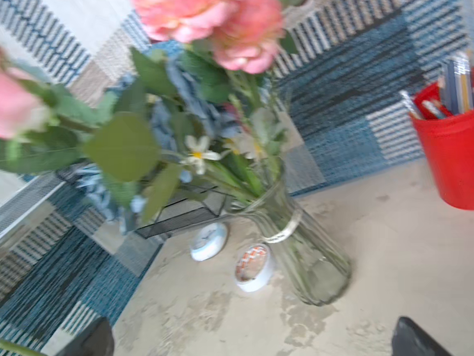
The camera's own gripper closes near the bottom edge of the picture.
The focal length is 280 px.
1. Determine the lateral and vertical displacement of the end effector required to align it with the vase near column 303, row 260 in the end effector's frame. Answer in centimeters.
5.5 centimeters right and 18.0 centimeters down.
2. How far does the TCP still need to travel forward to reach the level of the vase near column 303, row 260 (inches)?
9.5 inches.
